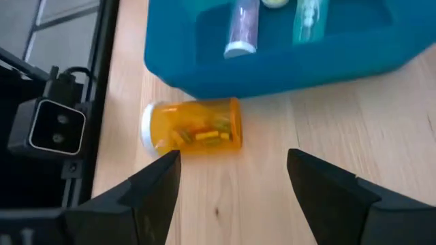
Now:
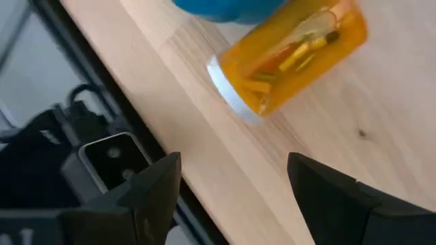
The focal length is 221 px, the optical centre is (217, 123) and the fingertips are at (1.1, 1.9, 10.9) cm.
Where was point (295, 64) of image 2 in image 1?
[205, 139]
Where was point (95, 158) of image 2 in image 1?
[44, 112]
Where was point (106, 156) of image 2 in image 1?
[55, 117]
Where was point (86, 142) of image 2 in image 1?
[51, 100]
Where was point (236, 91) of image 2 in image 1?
[150, 126]
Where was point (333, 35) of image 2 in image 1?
[231, 135]
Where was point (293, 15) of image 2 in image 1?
[219, 108]
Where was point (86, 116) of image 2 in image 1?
[69, 85]
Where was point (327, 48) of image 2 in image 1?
[227, 141]
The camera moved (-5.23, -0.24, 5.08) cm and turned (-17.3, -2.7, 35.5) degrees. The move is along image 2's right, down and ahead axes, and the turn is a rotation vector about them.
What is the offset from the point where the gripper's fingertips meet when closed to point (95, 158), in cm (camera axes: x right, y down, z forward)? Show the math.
Match in image 1: (44, 112)
Lens distortion: small, but the shift is too small to rely on once the turn is undone
Depth ≈ 14.3 cm
Right of the camera = (x - centre x) × depth / focal length = (95 - 217) × 14.3 / 221 = -7.9 cm
Down from the camera = (y - centre y) × depth / focal length = (158 - 123) × 14.3 / 221 = 2.3 cm
From the fingertips = (right, down, depth) - fingertips = (-7.9, 2.3, 14.3) - (1.1, 1.9, 10.9) = (-9.0, 0.4, 3.4) cm
Would closing now pinch that exact spot? no
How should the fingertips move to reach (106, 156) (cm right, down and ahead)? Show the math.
Match in image 1: (55, 117)
Lens distortion: small, but the shift is too small to rely on once the turn is undone
Depth ≈ 14.9 cm
Right of the camera = (x - centre x) × depth / focal length = (106 - 217) × 14.9 / 221 = -7.5 cm
Down from the camera = (y - centre y) × depth / focal length = (156 - 123) × 14.9 / 221 = 2.2 cm
From the fingertips = (right, down, depth) - fingertips = (-7.5, 2.2, 14.9) - (1.1, 1.9, 10.9) = (-8.6, 0.3, 4.0) cm
Would closing now pinch that exact spot? no
